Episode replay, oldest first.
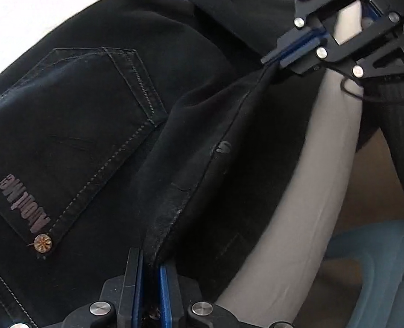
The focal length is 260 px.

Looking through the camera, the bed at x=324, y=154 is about 0.18 m away.
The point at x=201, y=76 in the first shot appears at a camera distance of 0.18 m.
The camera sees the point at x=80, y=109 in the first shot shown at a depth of 0.15 m.
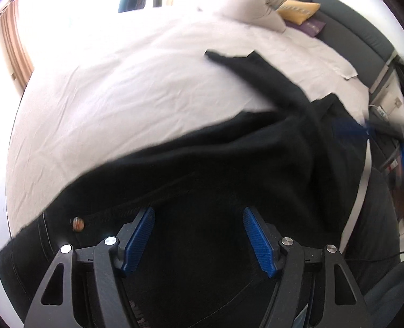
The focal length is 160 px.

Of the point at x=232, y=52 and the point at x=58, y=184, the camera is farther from the point at x=232, y=52.
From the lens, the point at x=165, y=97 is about 0.23 m away.
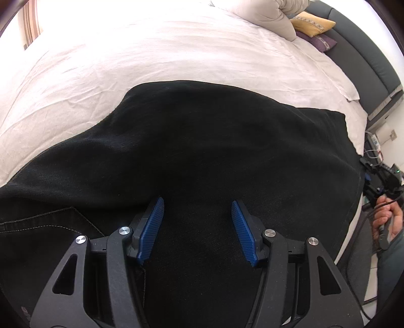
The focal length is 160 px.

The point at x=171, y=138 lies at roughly 0.14 m from the camera.
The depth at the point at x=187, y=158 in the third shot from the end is 0.14 m.
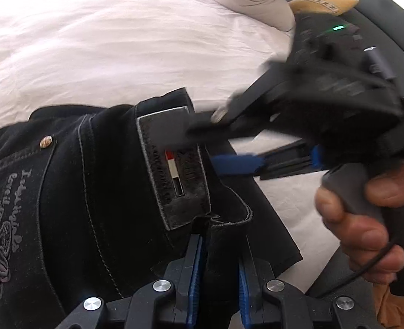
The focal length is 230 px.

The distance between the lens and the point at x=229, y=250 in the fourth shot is 0.10 m.
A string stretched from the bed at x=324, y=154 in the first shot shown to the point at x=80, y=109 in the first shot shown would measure 0.17 m.
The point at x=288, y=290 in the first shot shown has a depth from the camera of 0.13 m.
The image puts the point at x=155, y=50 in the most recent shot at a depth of 0.43 m.
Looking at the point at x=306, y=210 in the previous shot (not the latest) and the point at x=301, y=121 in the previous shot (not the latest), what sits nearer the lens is the point at x=306, y=210 in the previous shot (not the latest).
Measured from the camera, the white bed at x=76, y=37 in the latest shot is 0.36 m away.
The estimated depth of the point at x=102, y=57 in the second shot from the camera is 0.30 m.
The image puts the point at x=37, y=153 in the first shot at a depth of 0.13 m.
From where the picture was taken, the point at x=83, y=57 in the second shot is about 0.30 m away.
